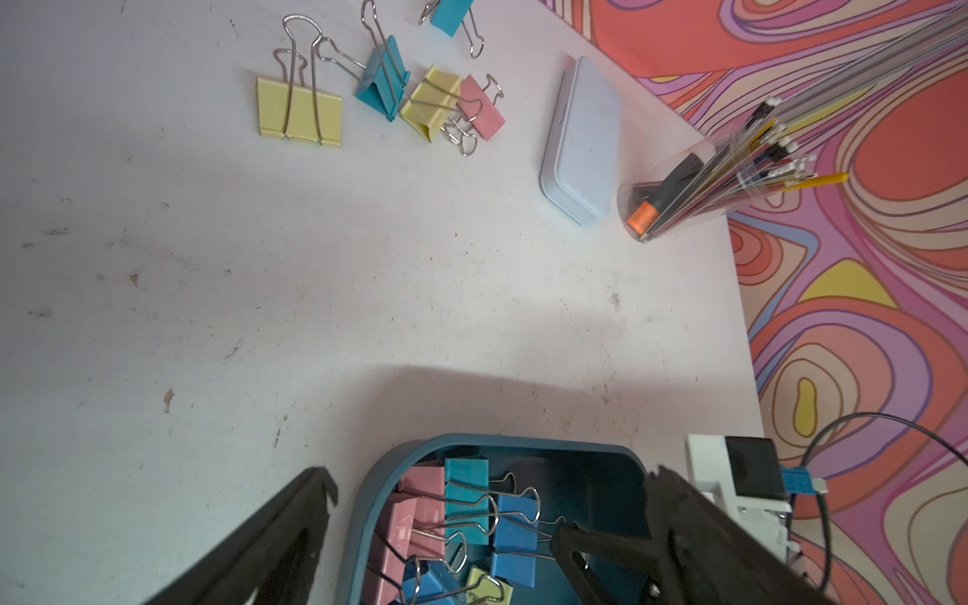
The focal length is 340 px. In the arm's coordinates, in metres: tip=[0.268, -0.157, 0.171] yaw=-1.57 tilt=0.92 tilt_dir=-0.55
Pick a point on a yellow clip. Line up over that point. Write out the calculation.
Yellow clip: pixel (425, 112)
Spot straight below the gripper: (347, 438)
Offset right in the image ≈ 0.032 m
Offset up in the image ≈ 0.240 m
Image right, in the arm's axes = (cos(yaw), sin(yaw)) = (cos(-1.57), sin(-1.57)) = (0.001, -1.000)
Image up, in the arm's axes = (-sin(yaw), cos(yaw)) = (1.000, 0.001)
Move = offset right × image right + offset up × image up = 0.032 × (0.001, -1.000) + 0.240 × (1.000, 0.001) = (0.240, -0.032) m
New position = tip + move = (0.268, -0.157) + (0.240, -0.032) = (0.508, -0.189) m
Length of the move = √(0.240² + (-0.032)²) = 0.242 m
Already lined up (within 0.02 m)? 0.242 ≥ 0.02, so no
